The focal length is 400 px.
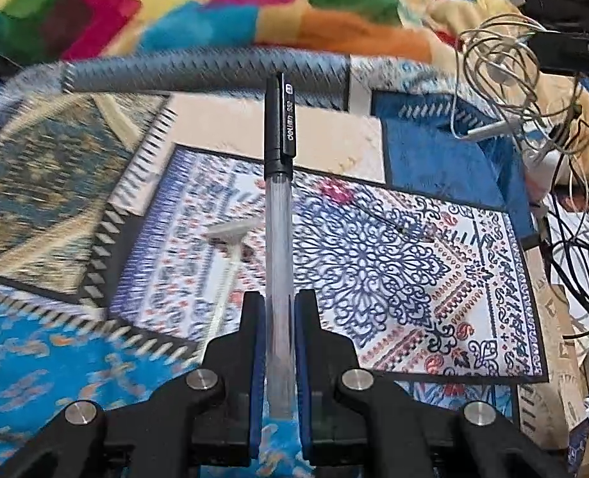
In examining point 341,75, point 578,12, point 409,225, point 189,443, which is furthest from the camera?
point 578,12

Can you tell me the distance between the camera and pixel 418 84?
1.462 feet

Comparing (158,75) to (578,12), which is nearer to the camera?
(158,75)

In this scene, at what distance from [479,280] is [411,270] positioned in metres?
0.062

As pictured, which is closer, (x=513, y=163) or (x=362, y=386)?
(x=362, y=386)

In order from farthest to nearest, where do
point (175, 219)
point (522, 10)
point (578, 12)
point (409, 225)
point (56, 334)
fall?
point (522, 10)
point (578, 12)
point (409, 225)
point (175, 219)
point (56, 334)

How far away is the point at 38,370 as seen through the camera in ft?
0.647

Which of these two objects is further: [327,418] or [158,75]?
[158,75]

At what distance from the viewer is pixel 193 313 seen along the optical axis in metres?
0.244

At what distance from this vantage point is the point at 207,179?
12.28 inches

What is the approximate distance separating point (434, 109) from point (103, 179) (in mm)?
377

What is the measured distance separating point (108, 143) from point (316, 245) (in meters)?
0.207

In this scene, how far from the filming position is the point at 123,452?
2.45 inches

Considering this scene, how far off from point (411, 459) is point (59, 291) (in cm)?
25.0

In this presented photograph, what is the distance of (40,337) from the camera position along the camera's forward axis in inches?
8.33

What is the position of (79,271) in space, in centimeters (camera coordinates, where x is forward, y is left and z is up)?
(24.4, 14.8, -2.5)

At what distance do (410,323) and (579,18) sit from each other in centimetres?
128.3

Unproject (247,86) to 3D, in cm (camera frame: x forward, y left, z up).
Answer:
(45.7, 5.8, 18.7)

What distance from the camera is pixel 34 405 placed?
7.21 inches

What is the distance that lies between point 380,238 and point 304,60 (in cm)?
25.9

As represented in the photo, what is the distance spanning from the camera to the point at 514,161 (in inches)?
14.74

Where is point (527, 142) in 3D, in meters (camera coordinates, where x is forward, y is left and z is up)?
(0.417, -0.291, 0.113)

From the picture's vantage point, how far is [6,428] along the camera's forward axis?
17.0 centimetres
